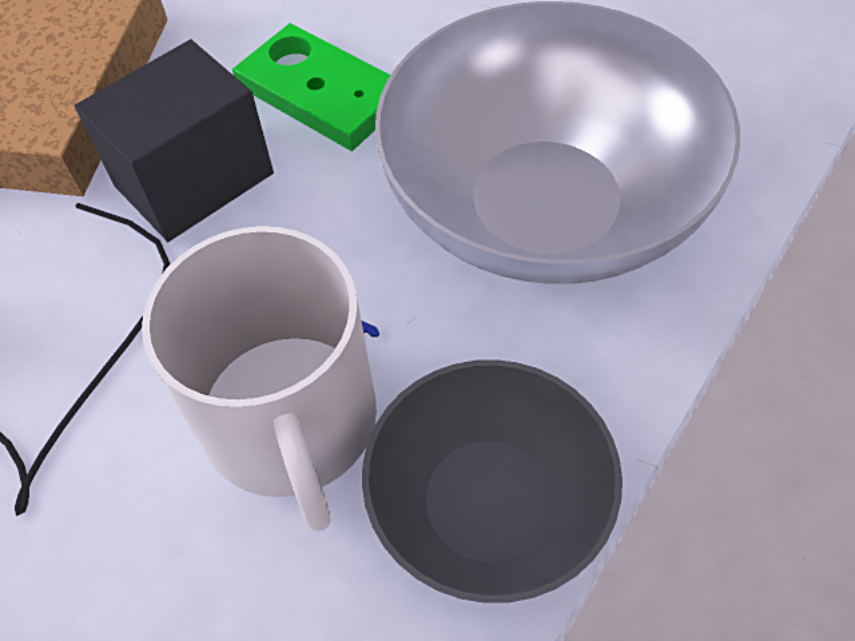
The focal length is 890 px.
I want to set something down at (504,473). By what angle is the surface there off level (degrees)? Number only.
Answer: 0
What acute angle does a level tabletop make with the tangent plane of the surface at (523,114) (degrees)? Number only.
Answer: 34
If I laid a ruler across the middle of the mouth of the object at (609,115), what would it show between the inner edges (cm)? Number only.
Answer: 17.9
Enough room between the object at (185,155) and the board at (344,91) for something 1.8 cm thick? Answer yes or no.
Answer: Yes.
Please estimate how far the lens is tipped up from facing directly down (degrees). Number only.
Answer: 33
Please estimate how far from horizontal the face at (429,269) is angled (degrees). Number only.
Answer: 0
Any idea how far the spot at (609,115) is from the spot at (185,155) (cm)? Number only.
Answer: 24.1
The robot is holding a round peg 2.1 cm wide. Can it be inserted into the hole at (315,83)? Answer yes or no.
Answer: No.
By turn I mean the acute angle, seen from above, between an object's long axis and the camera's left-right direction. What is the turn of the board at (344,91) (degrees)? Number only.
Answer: 38
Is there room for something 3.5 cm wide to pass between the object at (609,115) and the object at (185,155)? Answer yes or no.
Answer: Yes.
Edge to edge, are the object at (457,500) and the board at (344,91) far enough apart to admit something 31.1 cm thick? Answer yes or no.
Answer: No.
